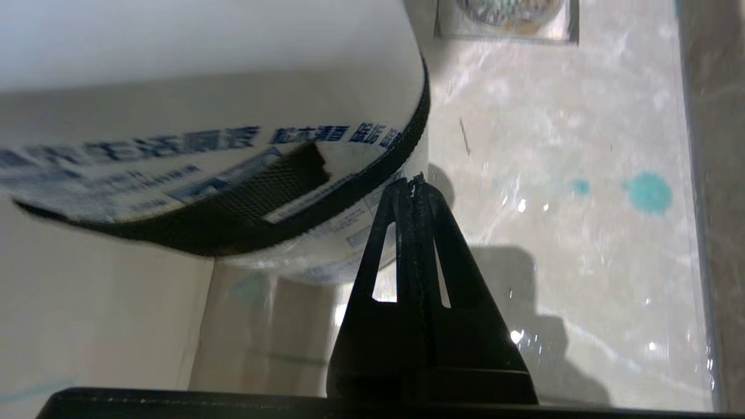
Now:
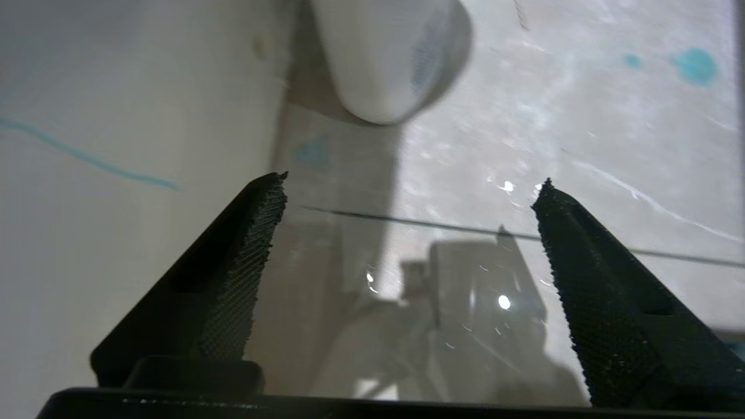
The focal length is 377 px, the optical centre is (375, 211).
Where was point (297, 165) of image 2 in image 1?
[231, 304]
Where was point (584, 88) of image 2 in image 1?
[531, 218]
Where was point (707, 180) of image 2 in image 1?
[665, 322]
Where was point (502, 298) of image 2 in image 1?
out of view
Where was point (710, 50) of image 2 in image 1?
[665, 175]
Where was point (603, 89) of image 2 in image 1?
[551, 218]
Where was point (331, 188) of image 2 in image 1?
[266, 328]
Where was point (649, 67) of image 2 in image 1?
[600, 193]
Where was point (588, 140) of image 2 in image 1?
[536, 276]
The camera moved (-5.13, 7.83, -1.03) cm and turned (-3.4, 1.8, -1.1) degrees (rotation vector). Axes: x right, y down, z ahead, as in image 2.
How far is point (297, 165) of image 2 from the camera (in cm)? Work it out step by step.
Match in image 1: (231, 304)
Lens distortion: small
With the camera's turn undone = (231, 304) rotated by (3.4, -1.8, 1.1) degrees = (218, 279)
Shift in y = 279 - 165 = 114 px
Pixels from centre = 279 - 211 = 68 px
Depth = (focal length · move down - pixels from centre · move ahead) / shift = (377 · 7.83 - 68 · (-1.03)) / 114 = (2951.91 - (-70.04)) / 114 = 3021.95 / 114 = 26.5 cm
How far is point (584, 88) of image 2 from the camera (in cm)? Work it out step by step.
Match in image 1: (531, 218)
Lens distortion: small
With the camera's turn undone = (531, 218) rotated by (3.4, -1.8, 1.1) degrees = (517, 199)
Shift in y = 199 - 88 = 111 px
Pixels from centre = 199 - 211 = -12 px
Depth = (focal length · move down - pixels from centre · move ahead) / shift = (377 · 7.83 - (-12) · (-1.03)) / 111 = (2951.91 - 12.36) / 111 = 2939.55 / 111 = 26.5 cm
